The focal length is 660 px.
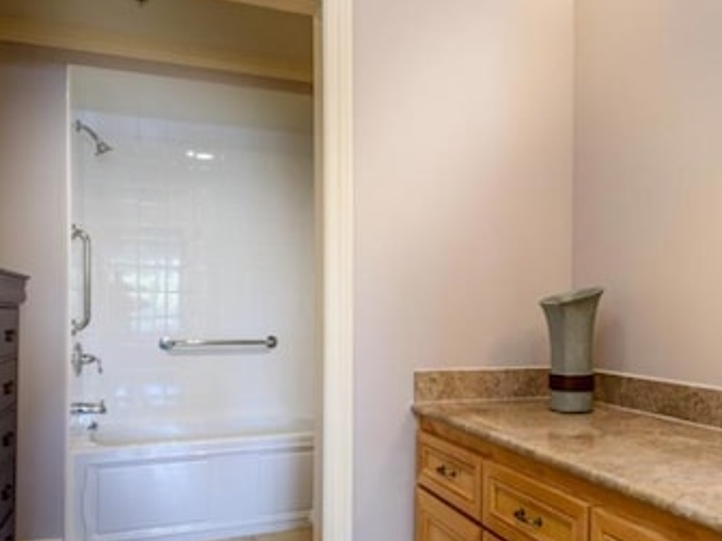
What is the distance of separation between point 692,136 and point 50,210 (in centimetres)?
273

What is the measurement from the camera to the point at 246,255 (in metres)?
4.53

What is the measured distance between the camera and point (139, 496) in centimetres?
337

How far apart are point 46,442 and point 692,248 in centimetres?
286

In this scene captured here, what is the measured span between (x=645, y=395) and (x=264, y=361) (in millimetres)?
3030

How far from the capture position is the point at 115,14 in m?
2.97

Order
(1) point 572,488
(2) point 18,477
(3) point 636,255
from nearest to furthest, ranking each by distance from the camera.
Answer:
1. (1) point 572,488
2. (3) point 636,255
3. (2) point 18,477

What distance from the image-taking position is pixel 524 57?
2.33 m

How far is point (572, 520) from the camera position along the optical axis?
1289 mm

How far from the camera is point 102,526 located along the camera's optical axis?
131 inches

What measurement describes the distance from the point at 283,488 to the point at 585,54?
260cm

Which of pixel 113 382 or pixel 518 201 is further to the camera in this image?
pixel 113 382

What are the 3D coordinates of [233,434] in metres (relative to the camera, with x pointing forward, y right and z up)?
(3.84, -0.70, -0.93)

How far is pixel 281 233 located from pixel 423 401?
2.62m

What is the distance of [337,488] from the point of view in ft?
6.80

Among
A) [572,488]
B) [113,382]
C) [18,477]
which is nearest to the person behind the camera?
[572,488]

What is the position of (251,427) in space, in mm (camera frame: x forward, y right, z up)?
(4300, -675, -1005)

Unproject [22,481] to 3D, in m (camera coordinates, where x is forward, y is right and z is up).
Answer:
(3.15, -1.48, -0.95)

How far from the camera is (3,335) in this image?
8.90 feet

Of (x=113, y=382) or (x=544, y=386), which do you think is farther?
(x=113, y=382)

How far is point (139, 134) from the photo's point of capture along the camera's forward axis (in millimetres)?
4397

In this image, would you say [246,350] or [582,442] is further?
[246,350]

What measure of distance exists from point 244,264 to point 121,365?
97 cm
